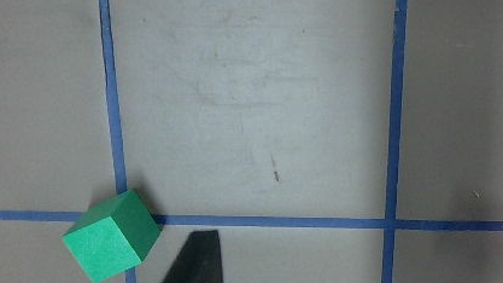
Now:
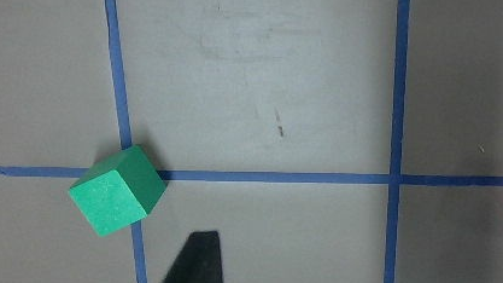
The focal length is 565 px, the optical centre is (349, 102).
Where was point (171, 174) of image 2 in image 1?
[166, 219]
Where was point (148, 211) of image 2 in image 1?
[143, 257]
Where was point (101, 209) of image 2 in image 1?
[95, 257]
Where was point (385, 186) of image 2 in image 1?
[380, 231]
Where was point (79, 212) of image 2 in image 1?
[72, 256]
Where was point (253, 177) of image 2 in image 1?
[249, 222]
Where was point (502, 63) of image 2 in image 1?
[496, 110]
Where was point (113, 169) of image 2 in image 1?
[108, 214]
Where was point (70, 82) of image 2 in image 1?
[66, 128]
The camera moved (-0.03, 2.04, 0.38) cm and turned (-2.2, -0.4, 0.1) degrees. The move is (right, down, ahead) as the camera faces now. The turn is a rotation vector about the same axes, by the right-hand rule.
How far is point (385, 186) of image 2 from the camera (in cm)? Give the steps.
Same point in image 1: (380, 231)
Lens distortion: small
Corrected for the turn = (380, 231) rotated by (2.2, 0.4, -0.1) degrees = (384, 208)
Disparity in y = 208 - 186 = 22 px
Pixels from centre = 208 - 102 = 106 px
Depth = (focal length * move down - pixels from centre * move ahead) / disparity = (565 * 2.04 - 106 * 0.38) / 22 = (1152.6 - 40.28) / 22 = 1112.32 / 22 = 50.6 cm
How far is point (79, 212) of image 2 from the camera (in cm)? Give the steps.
Same point in image 1: (72, 256)
Lens distortion: small
Corrected for the turn = (72, 256) rotated by (2.2, 0.4, -0.1) degrees = (80, 233)
Disparity in y = 233 - 212 = 21 px
Pixels from centre = 233 - 102 = 131 px
Depth = (focal length * move down - pixels from centre * move ahead) / disparity = (565 * 2.04 - 131 * 0.38) / 21 = (1152.6 - 49.78) / 21 = 1102.82 / 21 = 52.5 cm
